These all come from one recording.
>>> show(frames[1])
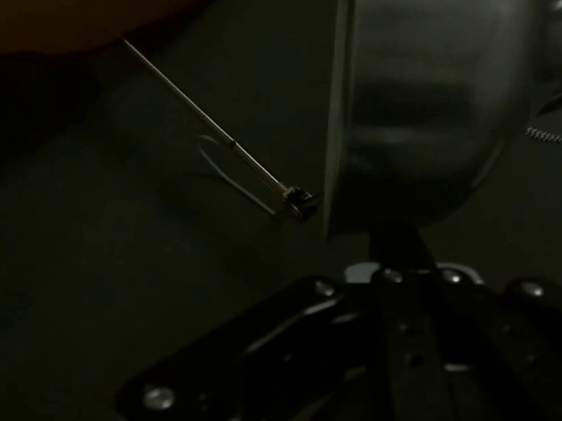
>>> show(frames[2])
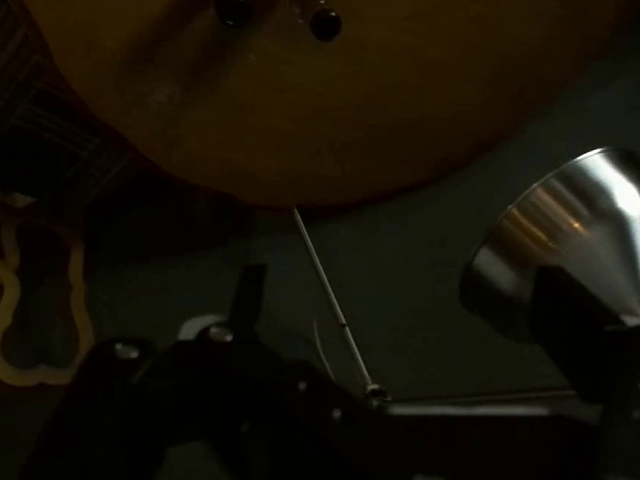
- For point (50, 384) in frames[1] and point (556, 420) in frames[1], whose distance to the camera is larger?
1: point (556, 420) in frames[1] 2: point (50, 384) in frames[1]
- 2
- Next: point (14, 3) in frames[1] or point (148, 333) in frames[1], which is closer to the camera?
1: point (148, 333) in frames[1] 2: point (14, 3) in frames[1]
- 2
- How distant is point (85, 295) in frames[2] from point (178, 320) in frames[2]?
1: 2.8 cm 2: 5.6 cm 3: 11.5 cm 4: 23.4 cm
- 4
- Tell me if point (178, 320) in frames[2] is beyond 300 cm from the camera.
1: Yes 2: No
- 2
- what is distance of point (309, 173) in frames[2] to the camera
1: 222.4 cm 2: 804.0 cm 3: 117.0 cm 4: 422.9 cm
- 3
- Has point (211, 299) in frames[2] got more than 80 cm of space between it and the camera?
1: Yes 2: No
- 1
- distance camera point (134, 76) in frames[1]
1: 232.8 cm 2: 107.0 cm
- 2
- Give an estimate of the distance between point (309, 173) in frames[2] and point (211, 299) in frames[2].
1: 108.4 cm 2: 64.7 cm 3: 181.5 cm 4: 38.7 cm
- 4
